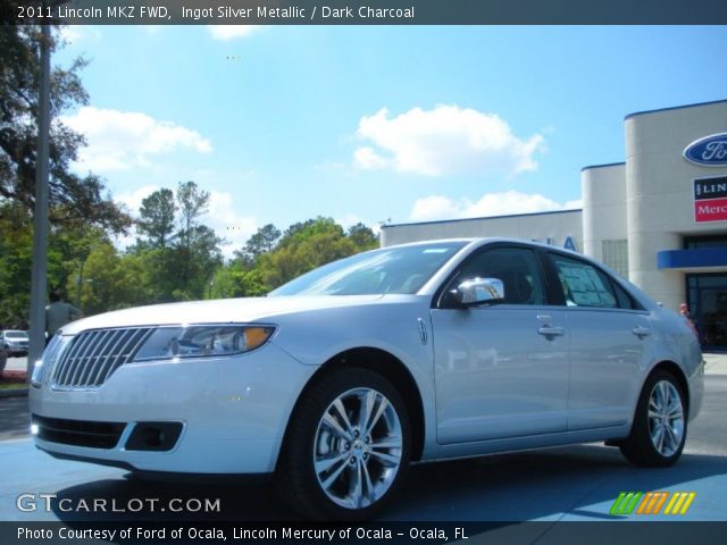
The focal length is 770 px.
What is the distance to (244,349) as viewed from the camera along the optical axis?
3543mm

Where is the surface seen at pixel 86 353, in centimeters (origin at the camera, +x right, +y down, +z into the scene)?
(-139, 41, 387)

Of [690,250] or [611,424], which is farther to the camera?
[690,250]

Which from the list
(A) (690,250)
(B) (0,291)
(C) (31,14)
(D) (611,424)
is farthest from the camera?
(B) (0,291)

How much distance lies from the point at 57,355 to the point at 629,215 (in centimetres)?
2796

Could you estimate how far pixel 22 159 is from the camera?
1878 centimetres

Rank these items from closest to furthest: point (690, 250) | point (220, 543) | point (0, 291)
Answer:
point (220, 543), point (690, 250), point (0, 291)

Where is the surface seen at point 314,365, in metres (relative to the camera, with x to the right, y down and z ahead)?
(-0.24, 0.44, 3.65)

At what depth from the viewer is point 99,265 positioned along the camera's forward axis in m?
61.1

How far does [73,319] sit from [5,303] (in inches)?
1946

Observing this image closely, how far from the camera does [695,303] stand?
29.2m

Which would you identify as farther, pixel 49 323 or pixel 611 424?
pixel 49 323

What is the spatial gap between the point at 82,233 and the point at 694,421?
18.5 meters

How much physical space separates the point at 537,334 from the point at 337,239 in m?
74.0

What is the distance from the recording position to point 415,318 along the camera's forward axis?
13.8 ft

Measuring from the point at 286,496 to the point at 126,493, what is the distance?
1.36m

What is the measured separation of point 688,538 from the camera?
3723 mm

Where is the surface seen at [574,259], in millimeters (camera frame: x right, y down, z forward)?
(1560, -97, 5688)

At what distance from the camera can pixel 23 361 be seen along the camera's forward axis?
3447cm

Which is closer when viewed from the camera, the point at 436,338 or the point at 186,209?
the point at 436,338

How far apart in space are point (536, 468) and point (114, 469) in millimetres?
2976

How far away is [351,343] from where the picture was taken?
151 inches

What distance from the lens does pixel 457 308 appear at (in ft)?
14.6
